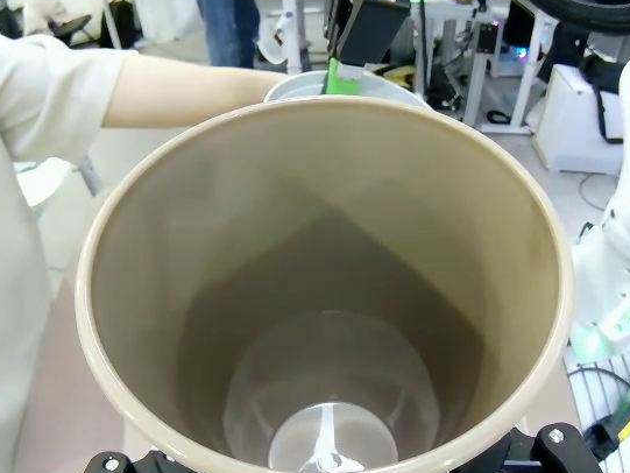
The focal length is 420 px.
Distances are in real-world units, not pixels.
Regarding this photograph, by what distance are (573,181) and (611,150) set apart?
0.280 m

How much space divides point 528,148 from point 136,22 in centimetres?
314.2

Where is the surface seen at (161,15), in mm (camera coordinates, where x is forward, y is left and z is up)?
(2998, 1252, 1817)

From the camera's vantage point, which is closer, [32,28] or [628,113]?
[628,113]

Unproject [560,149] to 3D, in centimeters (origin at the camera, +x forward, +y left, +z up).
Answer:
(184.9, -123.1, 43.6)

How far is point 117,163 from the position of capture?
2121 millimetres

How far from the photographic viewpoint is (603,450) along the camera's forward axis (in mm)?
414

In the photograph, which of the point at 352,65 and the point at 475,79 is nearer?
the point at 352,65

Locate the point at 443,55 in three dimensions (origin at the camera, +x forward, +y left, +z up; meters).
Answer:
(2.207, -0.737, 1.038)

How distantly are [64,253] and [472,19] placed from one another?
6.840ft

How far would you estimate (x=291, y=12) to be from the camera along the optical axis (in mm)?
1581

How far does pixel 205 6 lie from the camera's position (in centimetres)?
171.2

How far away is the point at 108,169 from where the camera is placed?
6.883 ft

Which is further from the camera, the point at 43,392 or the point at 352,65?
the point at 43,392

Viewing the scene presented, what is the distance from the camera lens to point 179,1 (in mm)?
2947

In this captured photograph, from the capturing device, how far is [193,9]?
3092 mm

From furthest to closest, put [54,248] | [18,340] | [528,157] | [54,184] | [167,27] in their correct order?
[167,27] → [528,157] → [54,248] → [54,184] → [18,340]

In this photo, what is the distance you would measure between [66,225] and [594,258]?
2071 mm

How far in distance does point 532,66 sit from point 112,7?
9.989 feet

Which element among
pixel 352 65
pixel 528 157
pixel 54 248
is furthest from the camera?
pixel 528 157

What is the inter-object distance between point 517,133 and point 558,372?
7.008 ft

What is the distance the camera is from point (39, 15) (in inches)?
99.88

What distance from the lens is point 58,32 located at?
103.65 inches
